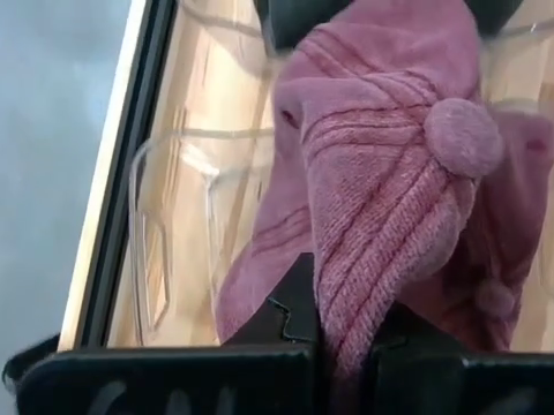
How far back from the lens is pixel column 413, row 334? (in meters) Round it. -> Pixel column 413, row 334 is at a depth of 0.06 meters.
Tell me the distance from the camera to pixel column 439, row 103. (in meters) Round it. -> The picture puts pixel column 439, row 103 at a depth of 0.09 meters.
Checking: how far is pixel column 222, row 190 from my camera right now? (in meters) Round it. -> The distance from the camera to pixel column 222, row 190 is 0.32 meters.
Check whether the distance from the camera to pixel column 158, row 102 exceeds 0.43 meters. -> no
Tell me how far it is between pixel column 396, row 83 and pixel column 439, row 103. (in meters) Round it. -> A straight line from pixel column 396, row 83 to pixel column 439, row 103 would be 0.01 meters long.
